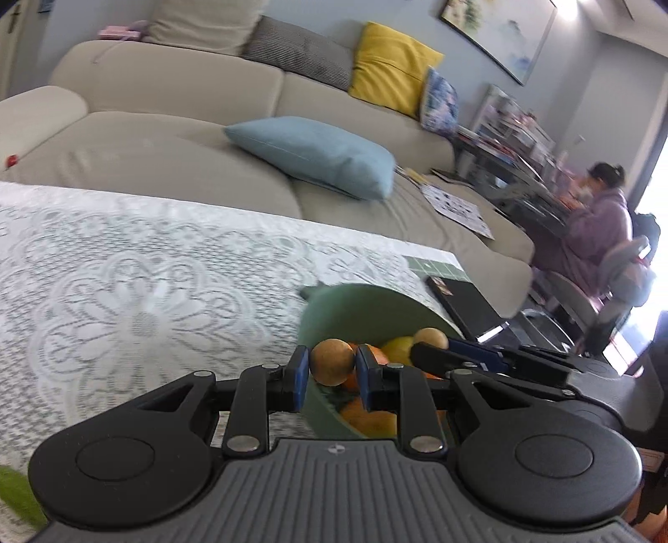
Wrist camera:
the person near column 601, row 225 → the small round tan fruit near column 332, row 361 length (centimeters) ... 154.1
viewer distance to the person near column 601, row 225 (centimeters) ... 102.9
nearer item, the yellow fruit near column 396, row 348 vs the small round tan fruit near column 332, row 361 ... small round tan fruit
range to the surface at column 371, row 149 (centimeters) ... 80.2
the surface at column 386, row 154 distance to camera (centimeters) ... 89.4
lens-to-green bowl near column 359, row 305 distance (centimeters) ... 32.4
